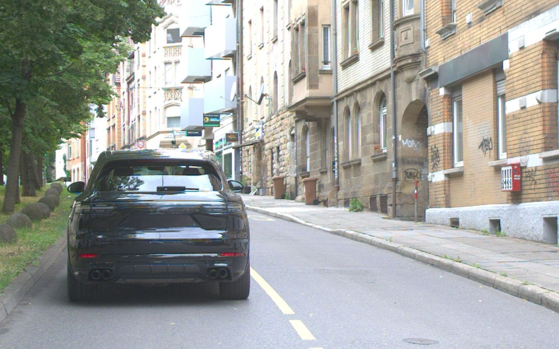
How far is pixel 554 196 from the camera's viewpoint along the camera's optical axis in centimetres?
2438

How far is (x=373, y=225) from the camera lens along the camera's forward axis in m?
33.5

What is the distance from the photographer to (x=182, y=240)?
1398 centimetres

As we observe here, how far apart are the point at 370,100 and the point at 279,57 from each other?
813 inches

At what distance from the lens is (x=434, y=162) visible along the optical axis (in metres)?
36.1

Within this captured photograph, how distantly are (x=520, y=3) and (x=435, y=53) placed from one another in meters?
7.40

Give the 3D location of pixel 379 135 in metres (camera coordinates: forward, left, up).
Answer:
(40.31, -2.89, 1.10)

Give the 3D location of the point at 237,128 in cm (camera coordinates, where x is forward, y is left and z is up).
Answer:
(7703, 232, 253)

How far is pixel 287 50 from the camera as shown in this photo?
60.2 m

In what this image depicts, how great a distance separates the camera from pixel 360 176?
141 feet

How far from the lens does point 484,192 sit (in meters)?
29.6

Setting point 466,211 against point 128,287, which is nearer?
point 128,287

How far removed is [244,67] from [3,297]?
6022 cm

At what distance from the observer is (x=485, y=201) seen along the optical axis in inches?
1160

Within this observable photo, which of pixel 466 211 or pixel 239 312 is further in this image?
pixel 466 211

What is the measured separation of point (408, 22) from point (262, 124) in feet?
109

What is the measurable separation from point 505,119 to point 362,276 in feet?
32.3

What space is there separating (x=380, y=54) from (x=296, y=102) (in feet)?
57.8

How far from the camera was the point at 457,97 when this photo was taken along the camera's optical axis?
104 feet

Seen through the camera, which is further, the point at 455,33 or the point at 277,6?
the point at 277,6

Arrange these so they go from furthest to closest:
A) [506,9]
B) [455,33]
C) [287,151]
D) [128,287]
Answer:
1. [287,151]
2. [455,33]
3. [506,9]
4. [128,287]

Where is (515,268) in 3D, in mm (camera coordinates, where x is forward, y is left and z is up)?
(19100, -3223, -1277)

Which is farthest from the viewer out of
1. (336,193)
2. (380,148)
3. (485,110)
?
(336,193)
